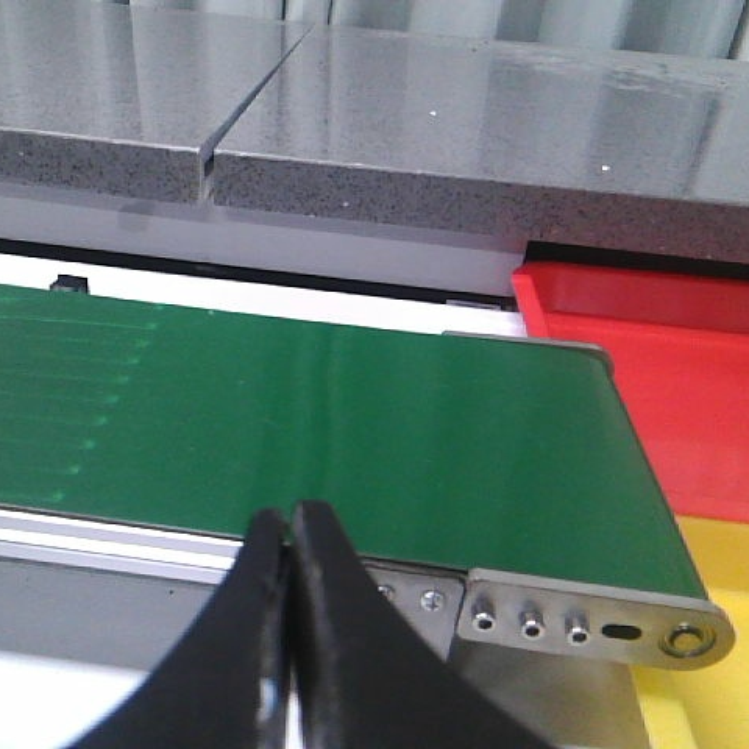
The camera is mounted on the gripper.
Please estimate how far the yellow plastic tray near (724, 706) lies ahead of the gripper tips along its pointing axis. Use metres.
0.123 m ahead.
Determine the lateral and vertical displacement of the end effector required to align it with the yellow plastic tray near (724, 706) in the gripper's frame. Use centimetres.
Move the gripper 15.6 cm right and 14.8 cm down.
